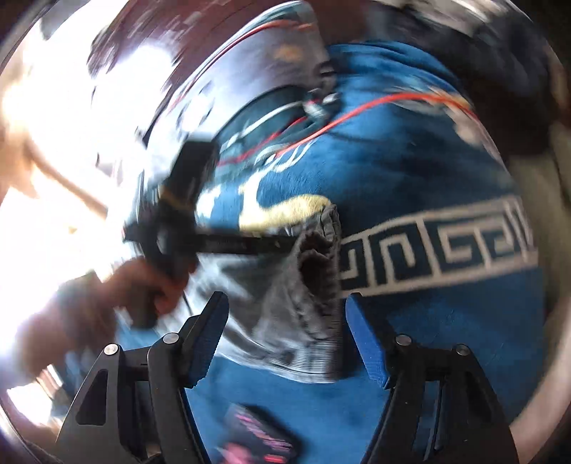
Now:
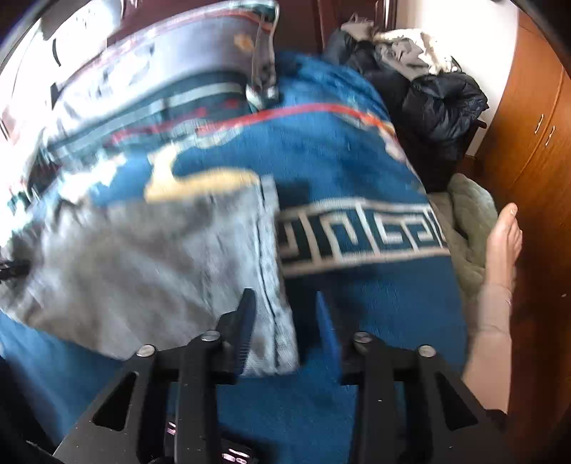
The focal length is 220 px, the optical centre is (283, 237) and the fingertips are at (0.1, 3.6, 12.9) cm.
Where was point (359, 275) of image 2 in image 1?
[414, 299]
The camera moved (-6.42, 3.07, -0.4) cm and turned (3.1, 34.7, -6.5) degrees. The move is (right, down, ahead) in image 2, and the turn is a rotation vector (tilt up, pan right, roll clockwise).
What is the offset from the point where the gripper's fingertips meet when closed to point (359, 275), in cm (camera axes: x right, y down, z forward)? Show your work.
Same point in image 1: (414, 299)
Lens distortion: too large to triangulate
Estimated depth ≈ 16.4 cm
Right of the camera ≈ 6.0 cm
Down from the camera ≈ 2.9 cm
From the fingertips = (right, down, depth) - fingertips = (6.0, 2.9, 16.4) - (0.1, 3.6, 12.9) = (5.9, -0.7, 3.5) cm
Between the fingers? no
